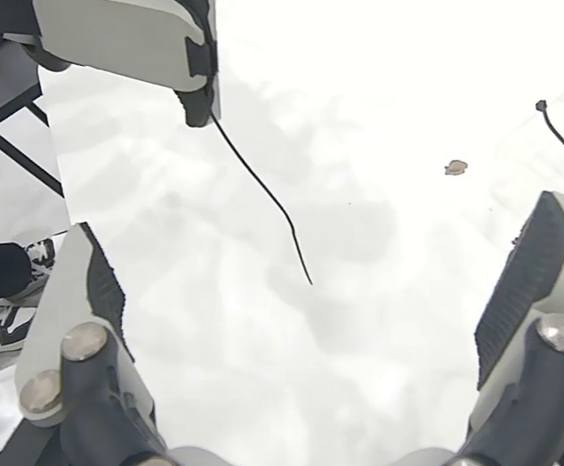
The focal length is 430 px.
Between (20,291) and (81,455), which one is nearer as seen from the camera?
(81,455)

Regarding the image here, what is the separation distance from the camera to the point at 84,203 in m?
0.340

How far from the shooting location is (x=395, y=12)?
327 millimetres

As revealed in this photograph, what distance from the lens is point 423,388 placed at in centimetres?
20.6

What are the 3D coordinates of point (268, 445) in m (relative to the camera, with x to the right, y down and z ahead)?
(-0.007, 0.100, 0.219)

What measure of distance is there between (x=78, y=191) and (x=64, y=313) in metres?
0.282

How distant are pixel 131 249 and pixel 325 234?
0.439 feet

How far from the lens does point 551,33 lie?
0.882 feet

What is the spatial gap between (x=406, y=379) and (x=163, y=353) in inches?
5.29

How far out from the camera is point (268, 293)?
0.256 m

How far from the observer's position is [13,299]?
1.012m

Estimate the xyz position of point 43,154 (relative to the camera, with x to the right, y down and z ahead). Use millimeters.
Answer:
(-672, -214, 1254)

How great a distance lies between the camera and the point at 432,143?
0.263 meters

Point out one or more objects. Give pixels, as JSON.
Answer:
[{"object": "thin black zip tie", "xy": [266, 189]}]

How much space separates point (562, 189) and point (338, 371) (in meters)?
0.156

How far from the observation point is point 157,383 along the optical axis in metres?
0.254

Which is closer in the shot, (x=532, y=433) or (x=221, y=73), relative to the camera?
(x=532, y=433)

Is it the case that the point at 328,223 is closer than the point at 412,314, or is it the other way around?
the point at 412,314
